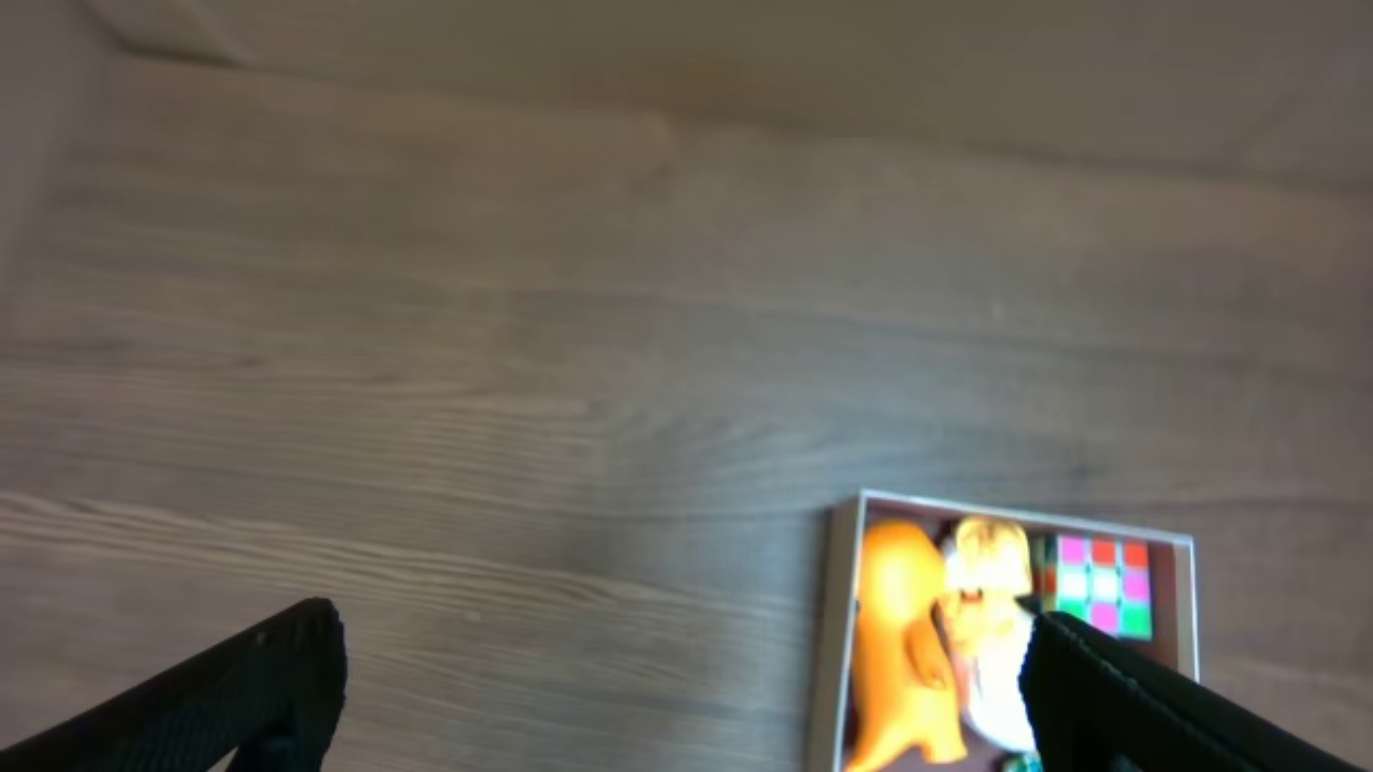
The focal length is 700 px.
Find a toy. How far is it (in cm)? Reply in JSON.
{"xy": [1088, 569], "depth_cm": 42.6}
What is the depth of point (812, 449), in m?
0.51
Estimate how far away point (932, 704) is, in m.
0.40
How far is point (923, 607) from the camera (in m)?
0.42
